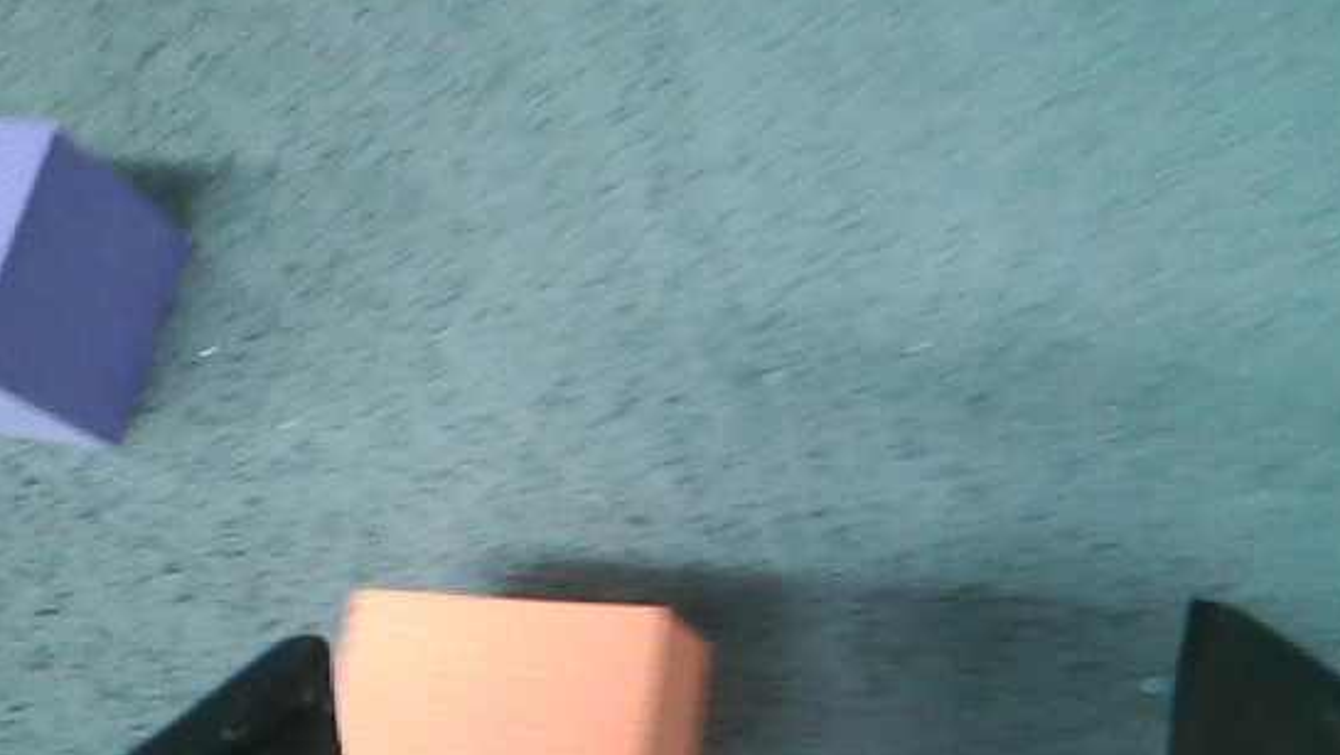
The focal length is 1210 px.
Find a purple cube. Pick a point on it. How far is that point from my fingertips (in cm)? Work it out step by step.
Where the fingertips would meet: pixel (765, 709), depth ≈ 11.7 cm
Purple cube: pixel (67, 259), depth ≈ 28.2 cm
Ahead = object depth - fingertip depth = 28.2 - 11.7 = 16.5 cm
Right of the fingertips ≈ -15.7 cm
Down from the fingertips ≈ -5.9 cm
Total distance = √(ahead² + right² + down²) = √(16.5² + (-15.7)² + (-5.9)²) = 23.5 cm
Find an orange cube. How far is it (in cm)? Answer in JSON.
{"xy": [522, 736], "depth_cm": 21.9}
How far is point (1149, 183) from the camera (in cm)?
31.1
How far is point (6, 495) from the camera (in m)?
0.311
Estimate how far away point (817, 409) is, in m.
0.299
